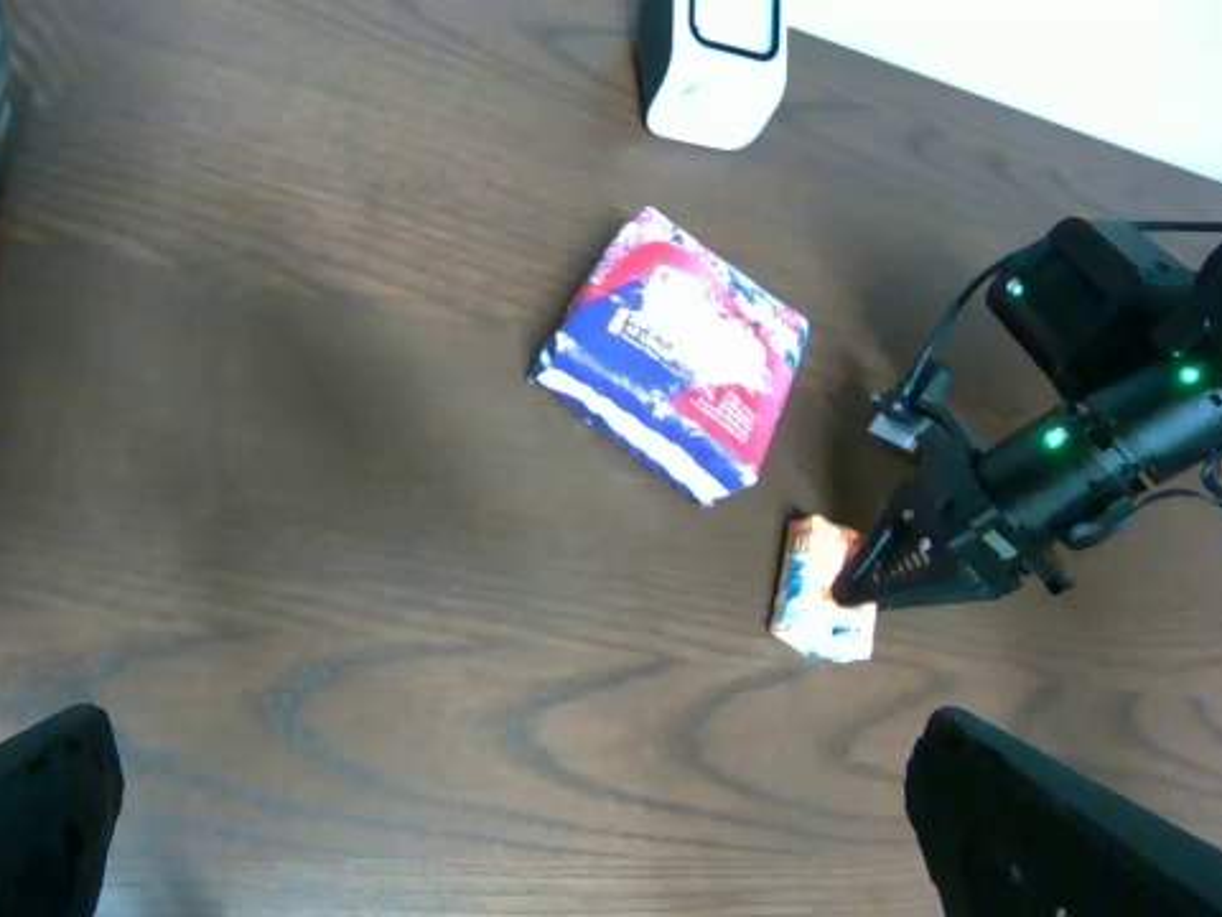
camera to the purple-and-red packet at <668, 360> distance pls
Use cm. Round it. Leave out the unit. 46
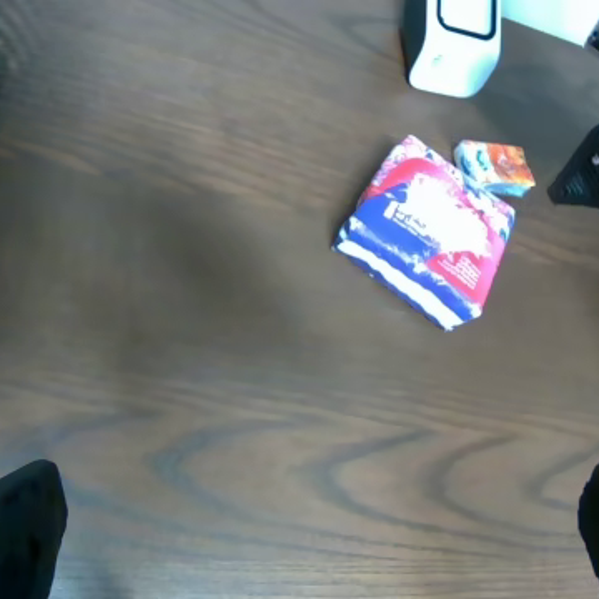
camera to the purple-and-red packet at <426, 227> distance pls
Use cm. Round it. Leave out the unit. 45
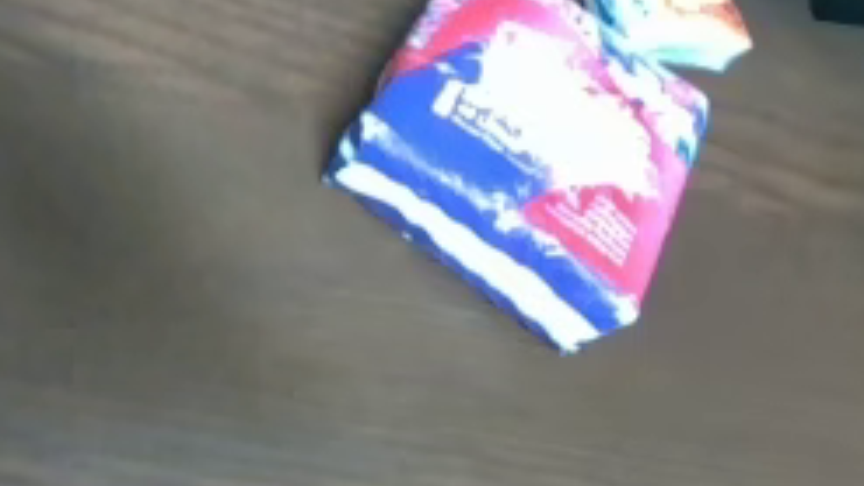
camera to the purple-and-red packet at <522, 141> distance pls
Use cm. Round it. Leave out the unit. 45
